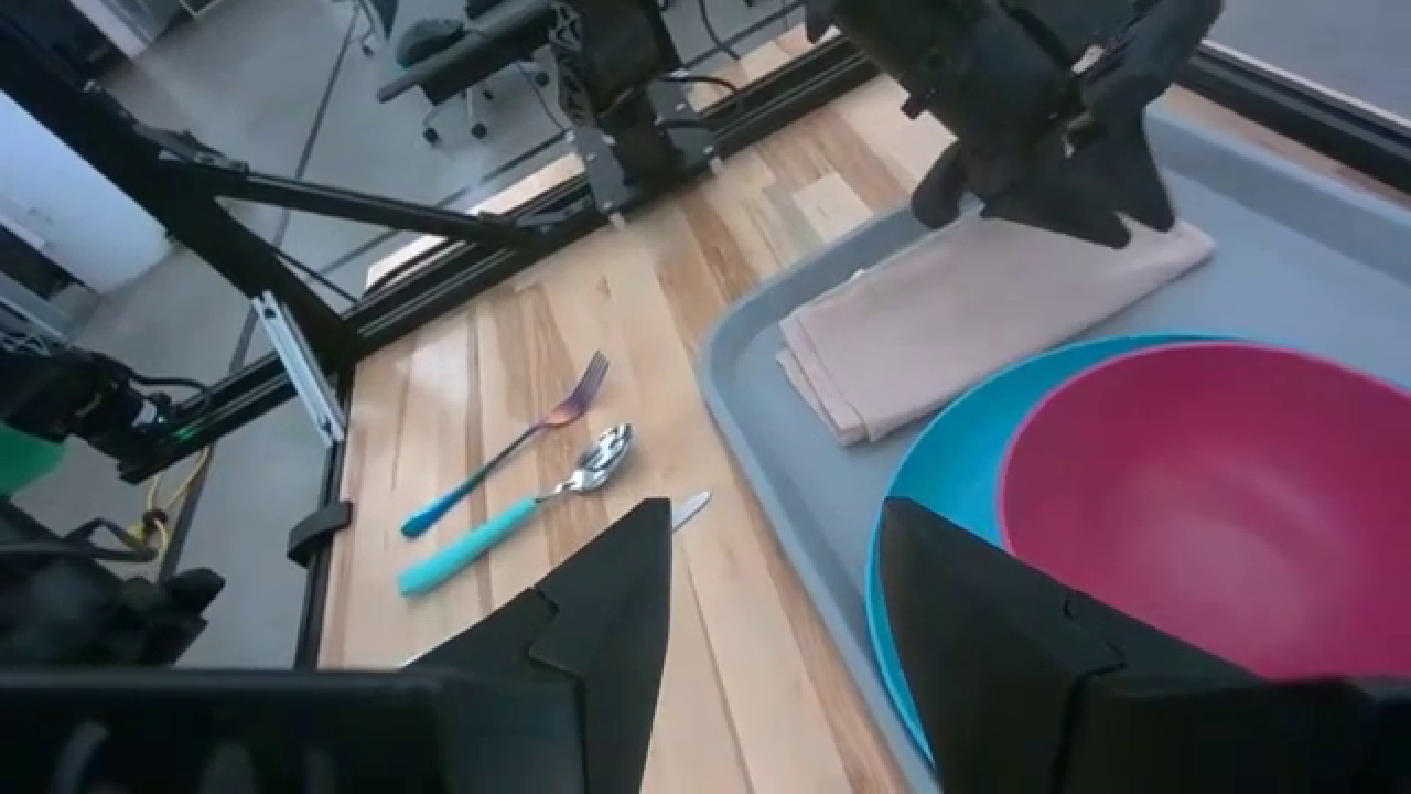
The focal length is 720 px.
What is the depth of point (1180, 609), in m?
0.300
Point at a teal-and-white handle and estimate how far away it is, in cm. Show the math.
Position in the image: (424, 576)
Opposite edges: (400, 590), (534, 509)
Size in pixels = √((534 - 400)² + (590 - 509)²) = 157 px
Real size ≈ 10.8 cm
Depth = focal length · real size / size in pixels = 720 · 10.8 / 157 = 49.5 cm
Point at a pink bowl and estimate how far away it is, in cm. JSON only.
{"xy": [1207, 475], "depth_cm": 31.1}
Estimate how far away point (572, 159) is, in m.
0.820
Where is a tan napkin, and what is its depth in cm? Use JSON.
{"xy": [997, 287], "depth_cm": 46.6}
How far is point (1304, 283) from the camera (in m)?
0.386
